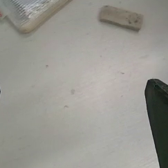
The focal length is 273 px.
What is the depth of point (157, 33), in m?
0.360
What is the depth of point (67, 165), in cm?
30.4
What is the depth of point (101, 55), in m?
0.346
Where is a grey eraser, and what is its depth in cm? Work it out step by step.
Pixel: (120, 19)
Edges: (99, 11), (141, 23)
Apparent span = √((141 - 99)² + (23 - 11)²) = 44 px
Physical span ≈ 5.7 cm
Depth = focal length × physical span / apparent span = 273 × 5.7 / 44 = 35.4 cm
